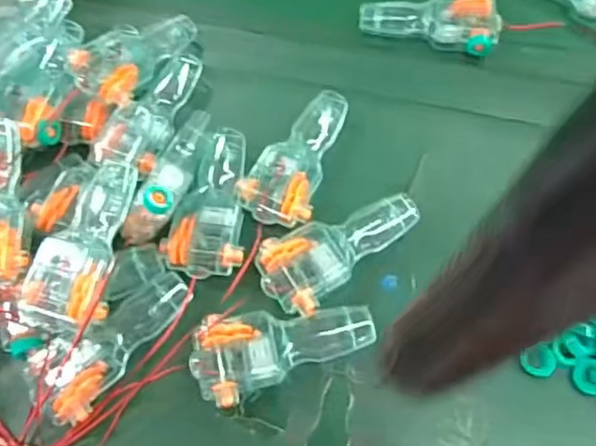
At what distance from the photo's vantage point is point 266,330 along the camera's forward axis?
410mm

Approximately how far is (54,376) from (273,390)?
148mm

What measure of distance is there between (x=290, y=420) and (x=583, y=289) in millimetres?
223

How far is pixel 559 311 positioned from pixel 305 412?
0.618 feet

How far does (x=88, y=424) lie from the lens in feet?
1.316

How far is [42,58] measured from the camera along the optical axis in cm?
49.0

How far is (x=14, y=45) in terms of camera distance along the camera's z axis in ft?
1.538

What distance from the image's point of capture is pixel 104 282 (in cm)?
40.6

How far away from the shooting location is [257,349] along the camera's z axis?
0.407 metres

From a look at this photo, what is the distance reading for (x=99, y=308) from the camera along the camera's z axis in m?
0.399

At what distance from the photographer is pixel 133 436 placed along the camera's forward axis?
0.408 meters

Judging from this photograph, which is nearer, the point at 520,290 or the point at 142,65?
the point at 520,290

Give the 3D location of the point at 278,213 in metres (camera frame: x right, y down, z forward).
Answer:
(-0.015, -0.008, 0.456)

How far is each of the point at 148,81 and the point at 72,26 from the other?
93 mm

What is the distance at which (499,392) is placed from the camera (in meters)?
0.409

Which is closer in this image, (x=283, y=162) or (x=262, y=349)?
(x=262, y=349)

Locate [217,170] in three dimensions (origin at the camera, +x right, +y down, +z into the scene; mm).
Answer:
(-65, -43, 484)

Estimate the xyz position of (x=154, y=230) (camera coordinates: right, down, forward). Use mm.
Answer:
(-109, 6, 451)

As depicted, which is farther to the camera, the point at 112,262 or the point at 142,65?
the point at 142,65

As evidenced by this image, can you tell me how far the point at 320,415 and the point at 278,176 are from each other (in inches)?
7.12

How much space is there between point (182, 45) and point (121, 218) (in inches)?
7.75
